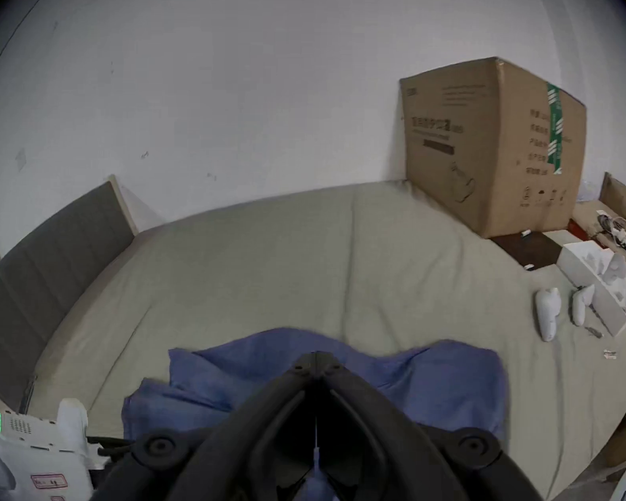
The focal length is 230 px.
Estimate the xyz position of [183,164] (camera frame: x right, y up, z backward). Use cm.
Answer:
(-61.5, 41.8, -92.2)

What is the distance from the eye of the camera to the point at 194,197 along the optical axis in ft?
3.32

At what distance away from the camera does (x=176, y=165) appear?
3.011 feet

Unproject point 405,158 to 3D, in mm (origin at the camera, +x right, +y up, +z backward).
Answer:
(442, 444, -974)

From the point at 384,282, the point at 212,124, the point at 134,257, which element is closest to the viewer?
the point at 384,282

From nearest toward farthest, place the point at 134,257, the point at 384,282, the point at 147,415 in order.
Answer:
1. the point at 147,415
2. the point at 384,282
3. the point at 134,257

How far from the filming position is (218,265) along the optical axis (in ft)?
1.91

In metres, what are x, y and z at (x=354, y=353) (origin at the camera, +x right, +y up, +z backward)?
(0.061, -0.152, -0.306)

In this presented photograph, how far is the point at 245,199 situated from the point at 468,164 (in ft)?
3.04

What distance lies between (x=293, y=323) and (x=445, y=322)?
10.40 inches

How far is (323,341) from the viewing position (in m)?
0.33

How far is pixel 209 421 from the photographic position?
0.22m

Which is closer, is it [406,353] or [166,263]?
[406,353]

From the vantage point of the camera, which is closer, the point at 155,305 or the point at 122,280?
the point at 155,305

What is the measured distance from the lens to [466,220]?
59.3cm

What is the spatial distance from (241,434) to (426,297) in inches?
15.89

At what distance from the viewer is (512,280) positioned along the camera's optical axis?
36.5 cm

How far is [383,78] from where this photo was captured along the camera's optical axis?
0.78 metres

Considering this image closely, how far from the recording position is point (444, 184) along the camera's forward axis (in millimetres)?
689

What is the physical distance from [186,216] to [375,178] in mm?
972

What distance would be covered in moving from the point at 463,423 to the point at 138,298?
2.497 ft

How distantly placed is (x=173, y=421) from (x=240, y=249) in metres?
0.49

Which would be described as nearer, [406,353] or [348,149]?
[406,353]
